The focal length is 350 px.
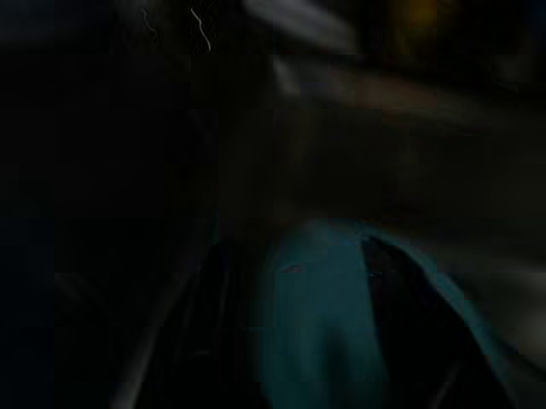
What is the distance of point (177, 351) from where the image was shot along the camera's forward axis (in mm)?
68

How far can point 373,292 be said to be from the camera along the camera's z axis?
96 millimetres

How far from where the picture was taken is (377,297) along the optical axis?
0.092 metres

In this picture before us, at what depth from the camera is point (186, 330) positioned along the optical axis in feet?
0.234

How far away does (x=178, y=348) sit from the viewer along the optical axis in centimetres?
6.8
